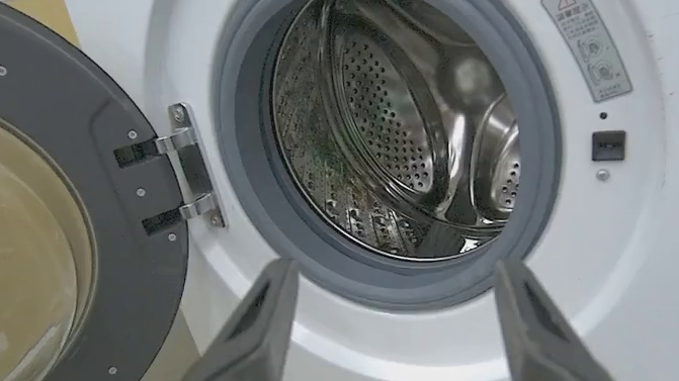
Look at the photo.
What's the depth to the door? 0.515 meters.
